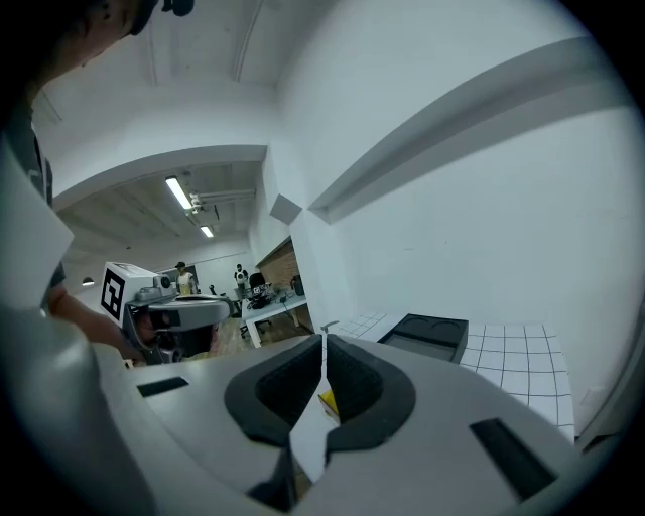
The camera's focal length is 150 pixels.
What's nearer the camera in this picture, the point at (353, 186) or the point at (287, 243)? The point at (353, 186)
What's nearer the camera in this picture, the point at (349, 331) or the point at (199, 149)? The point at (349, 331)
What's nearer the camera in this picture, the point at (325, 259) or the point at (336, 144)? The point at (336, 144)
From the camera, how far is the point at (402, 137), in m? About 0.463 meters
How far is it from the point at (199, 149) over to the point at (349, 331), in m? About 1.623 meters
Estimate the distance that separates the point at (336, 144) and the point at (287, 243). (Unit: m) About 1.706 meters
